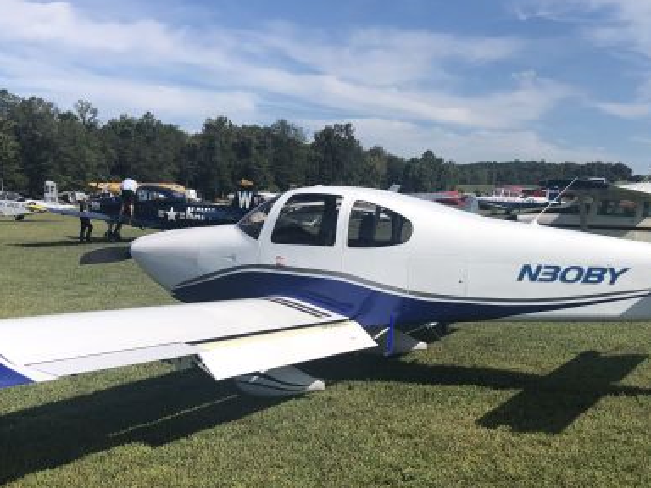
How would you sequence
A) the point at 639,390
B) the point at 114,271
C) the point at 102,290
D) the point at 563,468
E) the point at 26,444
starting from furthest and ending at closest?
the point at 114,271, the point at 102,290, the point at 639,390, the point at 26,444, the point at 563,468

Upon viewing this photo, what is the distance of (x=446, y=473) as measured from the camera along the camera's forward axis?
4.13 meters

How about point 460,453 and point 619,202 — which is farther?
point 619,202

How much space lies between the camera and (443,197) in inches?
1501

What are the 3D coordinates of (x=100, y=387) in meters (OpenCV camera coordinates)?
(-2.16, 1.40, 6.31)

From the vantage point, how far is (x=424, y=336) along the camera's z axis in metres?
7.82

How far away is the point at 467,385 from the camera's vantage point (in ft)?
20.1

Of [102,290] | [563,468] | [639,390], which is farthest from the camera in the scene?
[102,290]

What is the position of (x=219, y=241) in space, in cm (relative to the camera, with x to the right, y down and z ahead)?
(-109, -1, 677)

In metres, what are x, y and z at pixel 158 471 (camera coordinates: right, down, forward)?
(-1.12, 1.55, 4.33)

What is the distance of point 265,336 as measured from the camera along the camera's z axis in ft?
17.0

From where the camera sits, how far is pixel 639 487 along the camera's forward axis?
3.81 m

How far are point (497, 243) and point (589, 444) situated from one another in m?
1.96

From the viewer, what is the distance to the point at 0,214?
36.9 metres

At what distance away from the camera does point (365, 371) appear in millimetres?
6720

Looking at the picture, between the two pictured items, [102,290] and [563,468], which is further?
[102,290]

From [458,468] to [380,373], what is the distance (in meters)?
2.46

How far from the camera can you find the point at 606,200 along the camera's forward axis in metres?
17.4

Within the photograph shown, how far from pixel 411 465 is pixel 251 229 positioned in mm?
3238

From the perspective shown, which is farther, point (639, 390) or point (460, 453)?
point (639, 390)

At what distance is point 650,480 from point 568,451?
609 millimetres

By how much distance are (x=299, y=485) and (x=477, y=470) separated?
1.20 metres

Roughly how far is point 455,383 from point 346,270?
1.57m
